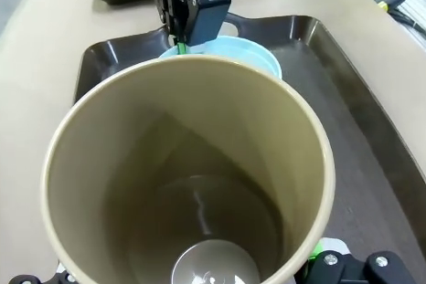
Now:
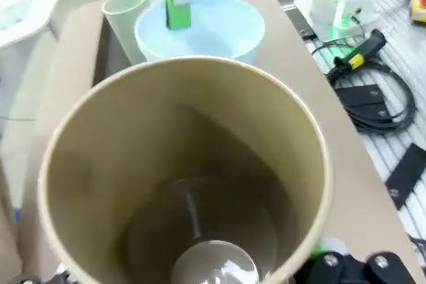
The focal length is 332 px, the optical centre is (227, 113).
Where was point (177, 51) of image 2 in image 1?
out of view
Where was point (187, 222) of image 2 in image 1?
moved
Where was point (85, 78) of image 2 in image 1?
out of view
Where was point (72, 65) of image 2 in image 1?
out of view
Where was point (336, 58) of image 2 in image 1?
hidden
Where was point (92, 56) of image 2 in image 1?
out of view
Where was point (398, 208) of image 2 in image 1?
out of view
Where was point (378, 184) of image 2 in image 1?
out of view
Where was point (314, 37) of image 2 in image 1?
out of view
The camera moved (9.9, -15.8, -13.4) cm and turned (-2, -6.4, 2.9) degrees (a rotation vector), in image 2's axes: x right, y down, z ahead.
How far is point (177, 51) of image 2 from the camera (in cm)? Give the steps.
Same point in image 1: out of view, so can't triangulate
Depth by eye ~ 30.7 cm
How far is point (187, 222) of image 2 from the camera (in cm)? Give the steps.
Same point in image 1: it moved, so can't triangulate
Depth by eye ~ 19.3 cm
